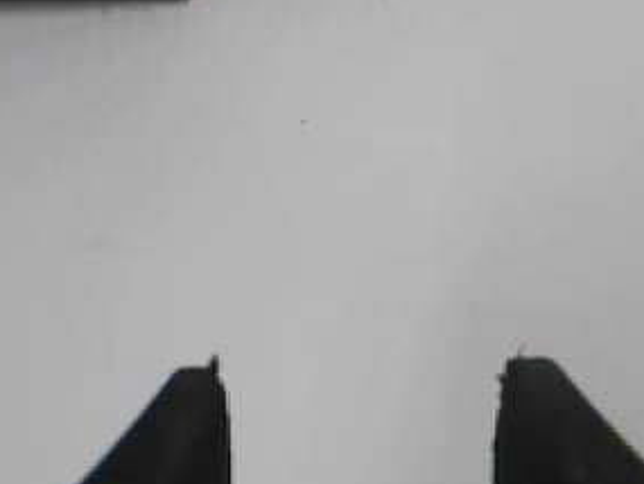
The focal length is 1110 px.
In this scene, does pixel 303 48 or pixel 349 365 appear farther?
pixel 303 48

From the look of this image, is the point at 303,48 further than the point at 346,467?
Yes

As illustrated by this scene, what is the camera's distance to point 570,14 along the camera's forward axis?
40.2 centimetres

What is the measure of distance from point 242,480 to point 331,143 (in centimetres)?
12.0

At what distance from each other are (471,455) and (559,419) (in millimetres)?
230

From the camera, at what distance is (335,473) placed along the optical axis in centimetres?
32.6

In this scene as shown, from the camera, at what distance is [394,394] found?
1.105 ft

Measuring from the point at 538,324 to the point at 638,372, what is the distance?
3.3 centimetres

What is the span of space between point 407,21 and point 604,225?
107 mm

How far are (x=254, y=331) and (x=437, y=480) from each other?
73mm

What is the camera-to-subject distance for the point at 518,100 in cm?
38.5

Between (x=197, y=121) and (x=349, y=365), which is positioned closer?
(x=349, y=365)

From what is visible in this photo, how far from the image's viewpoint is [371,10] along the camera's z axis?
40.7cm

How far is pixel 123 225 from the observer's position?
36.9 centimetres

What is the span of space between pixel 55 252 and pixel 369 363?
0.109m

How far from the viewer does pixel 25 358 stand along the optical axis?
0.348 m

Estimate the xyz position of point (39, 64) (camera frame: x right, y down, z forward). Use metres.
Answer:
(-0.101, -0.064, 0.402)

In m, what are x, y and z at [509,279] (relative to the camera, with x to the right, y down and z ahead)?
(0.060, 0.012, 0.353)

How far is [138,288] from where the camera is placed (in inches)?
14.09

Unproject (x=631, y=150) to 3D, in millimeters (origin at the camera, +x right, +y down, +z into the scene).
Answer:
(106, -31, 374)

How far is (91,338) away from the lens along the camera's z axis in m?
0.351
